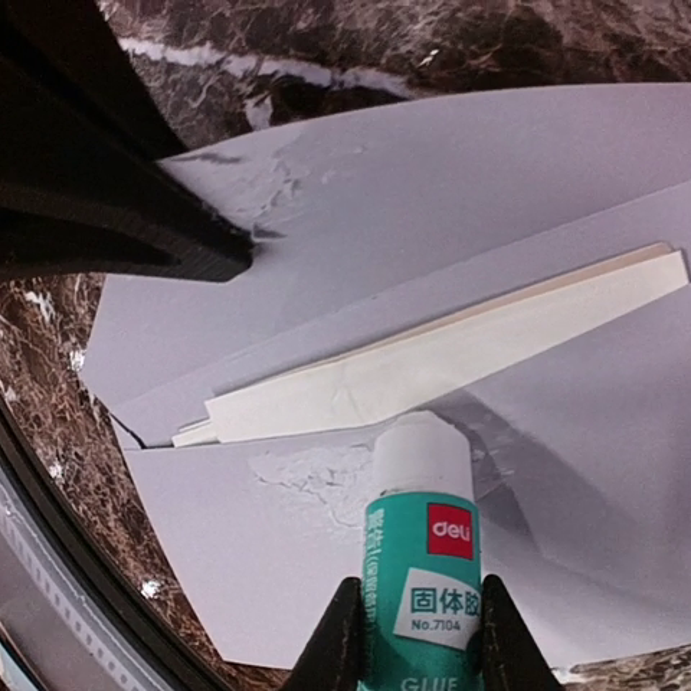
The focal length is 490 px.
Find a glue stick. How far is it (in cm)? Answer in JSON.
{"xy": [425, 547], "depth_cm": 8.1}
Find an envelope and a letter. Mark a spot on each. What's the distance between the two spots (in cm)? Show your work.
Envelope: pixel (662, 475), depth ≈ 9.7 cm
Letter: pixel (446, 346), depth ≈ 10.6 cm
Difference in the image plane ≈ 5.6 cm
Depth difference = 10.6 - 9.7 = 0.9 cm
Total distance = √(difference in the image plane² + depth difference²) = √(5.6² + 0.9²) = 5.7 cm
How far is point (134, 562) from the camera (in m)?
0.178
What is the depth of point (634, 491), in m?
0.100
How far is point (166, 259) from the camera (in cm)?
9.5
